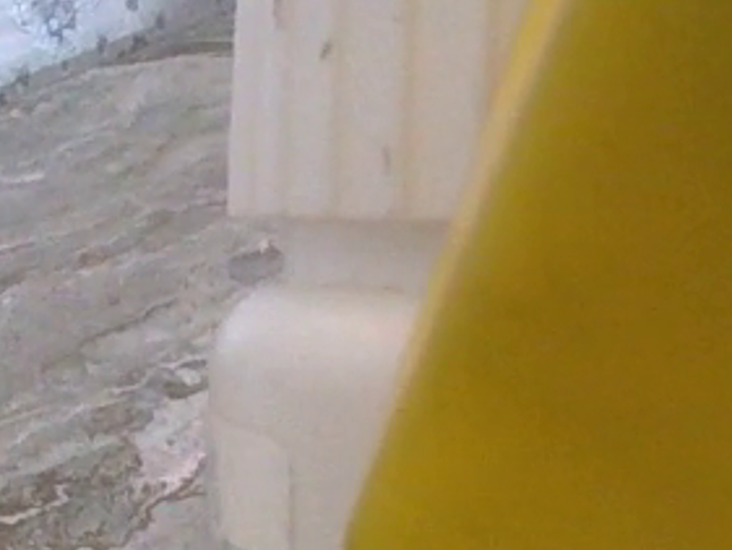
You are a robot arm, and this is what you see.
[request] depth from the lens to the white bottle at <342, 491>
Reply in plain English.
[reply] About 55 millimeters.
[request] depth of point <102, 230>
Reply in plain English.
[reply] About 491 millimeters.
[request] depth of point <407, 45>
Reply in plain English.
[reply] About 53 millimeters.
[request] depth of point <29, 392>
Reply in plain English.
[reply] About 402 millimeters.
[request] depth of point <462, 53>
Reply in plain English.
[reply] About 53 millimeters.
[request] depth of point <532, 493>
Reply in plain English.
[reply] About 43 millimeters.
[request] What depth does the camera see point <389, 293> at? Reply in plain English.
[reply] Close to 57 millimeters.
